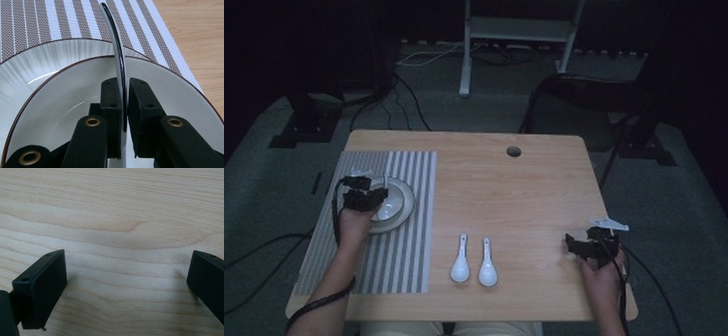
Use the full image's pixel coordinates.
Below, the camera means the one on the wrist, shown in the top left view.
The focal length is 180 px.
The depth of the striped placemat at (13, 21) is 20 cm.
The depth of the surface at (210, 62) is 23 cm.
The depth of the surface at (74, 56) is 16 cm.
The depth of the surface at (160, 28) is 24 cm.
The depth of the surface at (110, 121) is 8 cm.
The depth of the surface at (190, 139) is 6 cm.
